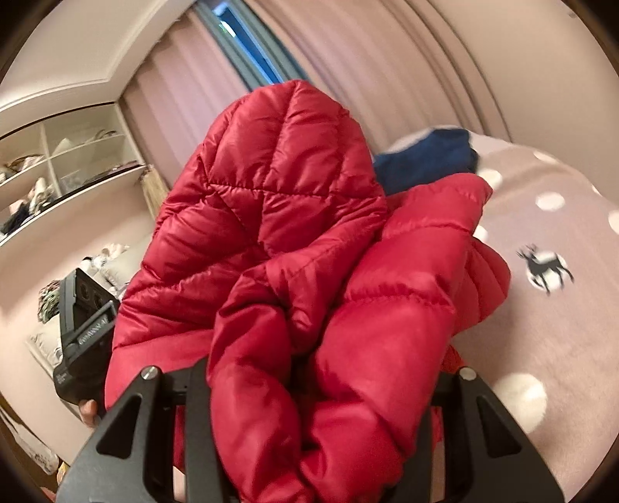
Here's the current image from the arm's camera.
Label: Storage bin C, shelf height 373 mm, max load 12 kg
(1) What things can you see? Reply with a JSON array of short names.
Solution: ["red quilted jacket", "dark blue folded fabric", "spotted bed cover", "curtains", "white shelves", "black device", "black gripper jaws"]
(2) Now find how far the point at (425,159) is from point (373,202).
Solution: 48.3cm
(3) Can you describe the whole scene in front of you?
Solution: I'm holding up a puffy, quilted item in my gripper, above a bed with a spotted cover. Behind it are long curtains, and on the left there are white shelves with various things on them. Part of a black device and a fingertip also show at the left.
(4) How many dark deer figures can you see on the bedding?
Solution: I can see one dark deer figure.
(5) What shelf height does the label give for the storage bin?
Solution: 373 mm
